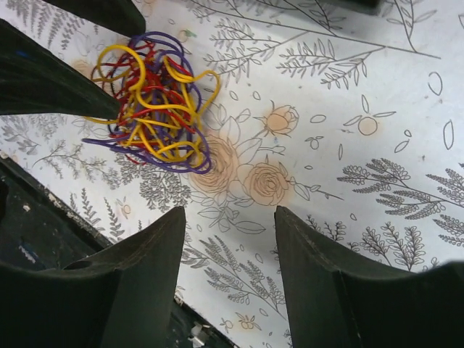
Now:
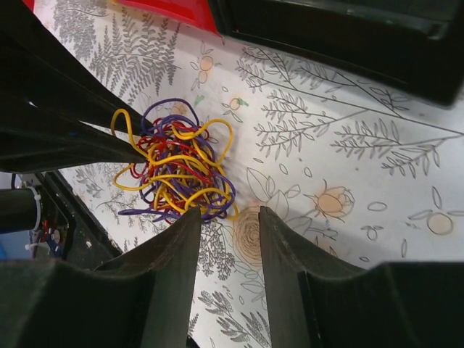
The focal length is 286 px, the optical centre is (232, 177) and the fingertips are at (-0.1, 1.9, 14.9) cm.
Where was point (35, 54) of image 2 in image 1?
out of view
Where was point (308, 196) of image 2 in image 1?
[258, 118]
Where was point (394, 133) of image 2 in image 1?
[330, 50]
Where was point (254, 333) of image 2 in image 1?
[213, 255]
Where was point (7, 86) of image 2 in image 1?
out of view
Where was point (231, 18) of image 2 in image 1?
out of view
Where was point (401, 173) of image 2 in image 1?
[337, 86]
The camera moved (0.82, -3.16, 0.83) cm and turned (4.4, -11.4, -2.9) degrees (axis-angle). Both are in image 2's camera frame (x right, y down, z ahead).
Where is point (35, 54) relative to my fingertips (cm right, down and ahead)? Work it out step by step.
In image 1: out of view, so can't triangulate
Depth ≈ 13.0 cm
Right of the camera ≈ -9.1 cm
Down from the camera ≈ -5.7 cm
From the fingertips = (right, down, depth) - fingertips = (-9.1, -5.7, 13.0) - (-0.1, 1.9, 14.9) = (-9.0, -7.6, -1.9) cm
Would closing now pinch that exact spot? no
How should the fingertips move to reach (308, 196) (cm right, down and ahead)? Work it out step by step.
In image 1: (258, 118)
Lens distortion: small
Without the rotation = (258, 118) rotated by (-4.4, 11.4, 2.9) degrees = (319, 142)
Parallax in y = 142 - 196 = -54 px
Pixels from centre = 142 - 177 = -35 px
Depth = (focal length × move down - pixels from centre × move ahead) / parallax = (286 × (-3.16) - (-35) × 0.83) / (-54) = (-903.76 - (-29.05)) / (-54) = -874.71 / (-54) = 16.2 cm
Right of the camera = (x - centre x) × depth / focal length = (308 - 232) × 16.2 / 286 = 4.3 cm
Down from the camera = (y - centre y) × depth / focal length = (196 - 177) × 16.2 / 286 = 1.1 cm
From the fingertips = (right, down, depth) - fingertips = (4.3, 1.1, 16.2) - (-0.1, 1.9, 14.9) = (4.4, -0.8, 1.3) cm
Would closing now pinch that exact spot? maybe
